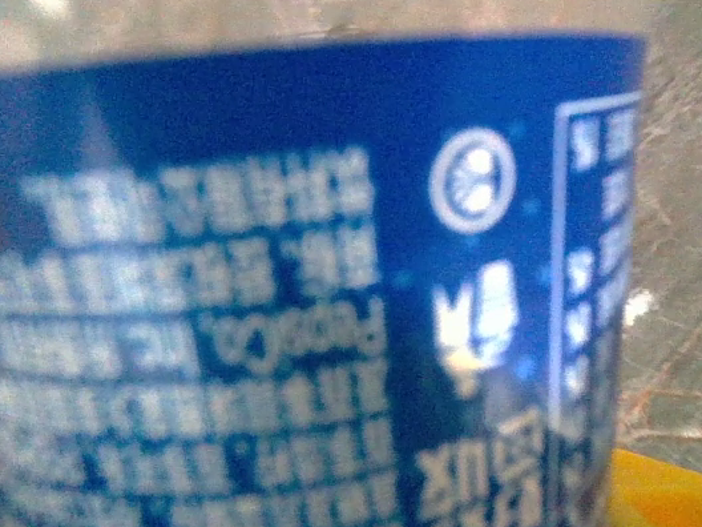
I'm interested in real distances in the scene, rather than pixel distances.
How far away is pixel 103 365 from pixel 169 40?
74mm

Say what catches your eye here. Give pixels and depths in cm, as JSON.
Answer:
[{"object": "blue-label bottle", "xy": [298, 289], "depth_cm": 4.2}]

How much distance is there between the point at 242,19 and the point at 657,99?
7.7cm

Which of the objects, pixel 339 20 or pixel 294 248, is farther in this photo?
pixel 339 20

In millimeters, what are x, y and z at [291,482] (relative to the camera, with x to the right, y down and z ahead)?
(-5, 19, 45)

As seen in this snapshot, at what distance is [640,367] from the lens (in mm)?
103

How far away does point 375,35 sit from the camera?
0.307ft

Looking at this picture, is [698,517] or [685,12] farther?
[685,12]

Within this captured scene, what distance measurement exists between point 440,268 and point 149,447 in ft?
0.098

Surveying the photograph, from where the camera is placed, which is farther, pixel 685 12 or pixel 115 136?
pixel 685 12

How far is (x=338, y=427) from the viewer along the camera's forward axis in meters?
0.044

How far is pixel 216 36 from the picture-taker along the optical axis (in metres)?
0.098

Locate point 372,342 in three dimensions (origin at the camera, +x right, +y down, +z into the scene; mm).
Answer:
(2, 7, 43)

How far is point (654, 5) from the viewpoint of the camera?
86 millimetres

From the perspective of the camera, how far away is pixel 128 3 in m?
0.098

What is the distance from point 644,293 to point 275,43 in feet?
0.280

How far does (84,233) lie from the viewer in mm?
44

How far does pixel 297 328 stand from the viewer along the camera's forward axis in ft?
0.140
